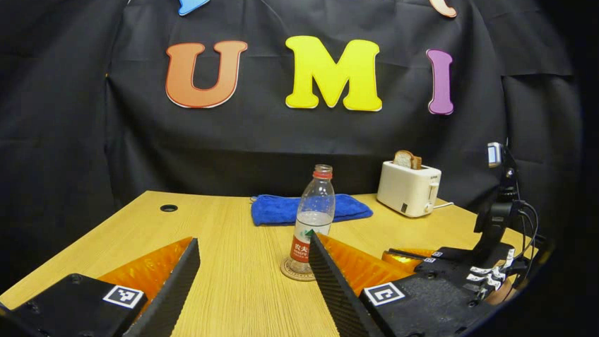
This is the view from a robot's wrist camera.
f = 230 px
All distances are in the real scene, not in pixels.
the spot at pixel [440, 161] to the spot at pixel [217, 35] straight line: 102.2 centimeters
measured depth of the spot at pixel [251, 208]: 62.3 centimeters
the spot at pixel [148, 25]/the spot at pixel [438, 62] farther from lens: the spot at pixel [438, 62]
